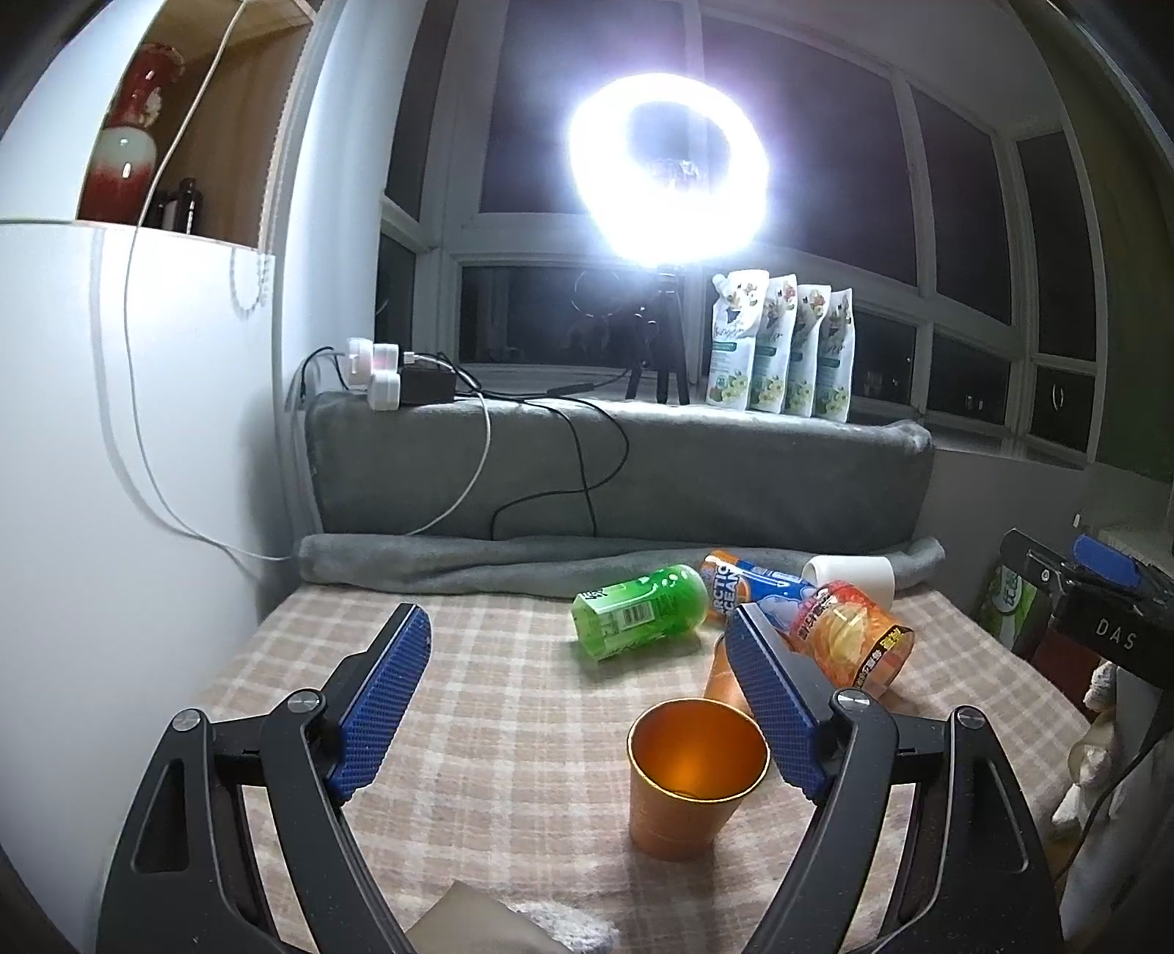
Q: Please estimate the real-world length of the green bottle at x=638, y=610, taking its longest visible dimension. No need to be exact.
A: 13cm
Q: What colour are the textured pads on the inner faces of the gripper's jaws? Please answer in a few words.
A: Dark blue.
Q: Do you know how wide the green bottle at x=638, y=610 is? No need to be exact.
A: 6cm
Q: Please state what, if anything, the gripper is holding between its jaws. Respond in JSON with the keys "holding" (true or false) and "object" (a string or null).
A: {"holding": false, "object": null}
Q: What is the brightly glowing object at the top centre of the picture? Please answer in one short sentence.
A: It is a ring light mounted on a black tripod.
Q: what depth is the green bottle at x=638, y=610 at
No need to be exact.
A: 37cm
